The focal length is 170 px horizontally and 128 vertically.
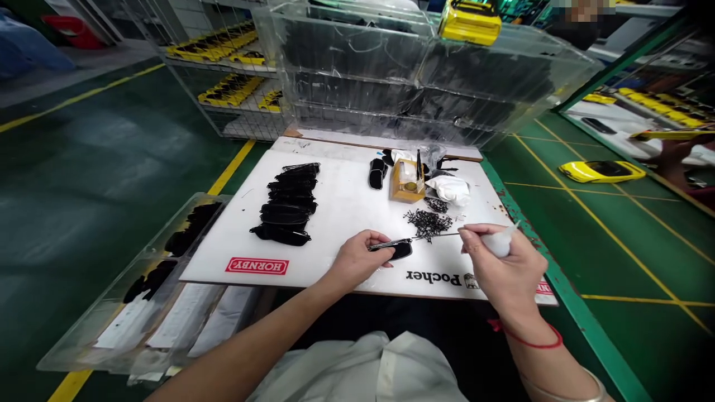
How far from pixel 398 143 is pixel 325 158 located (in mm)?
244

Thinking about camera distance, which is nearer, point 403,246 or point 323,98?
point 403,246

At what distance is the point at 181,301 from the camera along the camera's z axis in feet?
1.86

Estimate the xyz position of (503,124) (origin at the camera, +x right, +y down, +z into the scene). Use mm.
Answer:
(410, -279, 474)

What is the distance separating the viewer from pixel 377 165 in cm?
43.6

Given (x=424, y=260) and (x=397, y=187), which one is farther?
(x=397, y=187)

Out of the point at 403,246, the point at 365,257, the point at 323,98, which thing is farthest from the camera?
the point at 323,98

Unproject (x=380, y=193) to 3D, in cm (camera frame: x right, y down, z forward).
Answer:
(6.0, -2.1, 39.3)

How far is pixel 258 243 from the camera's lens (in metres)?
0.29

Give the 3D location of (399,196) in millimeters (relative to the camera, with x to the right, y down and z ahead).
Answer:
(91, -10, 351)

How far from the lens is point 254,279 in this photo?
25.5cm

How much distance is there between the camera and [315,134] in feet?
1.67

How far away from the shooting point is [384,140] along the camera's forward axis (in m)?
0.53

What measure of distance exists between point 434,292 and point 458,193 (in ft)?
0.82

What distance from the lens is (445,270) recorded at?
0.979 feet

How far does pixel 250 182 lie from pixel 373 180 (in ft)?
0.88

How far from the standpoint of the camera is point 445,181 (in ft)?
1.23

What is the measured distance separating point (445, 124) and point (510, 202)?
13.05 inches

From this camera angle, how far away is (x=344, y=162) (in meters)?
0.44

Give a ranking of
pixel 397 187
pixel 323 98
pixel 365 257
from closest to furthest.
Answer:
pixel 365 257, pixel 397 187, pixel 323 98

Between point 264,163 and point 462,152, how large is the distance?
0.57 metres

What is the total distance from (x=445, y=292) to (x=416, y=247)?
9.9 cm

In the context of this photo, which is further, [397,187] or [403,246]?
[397,187]
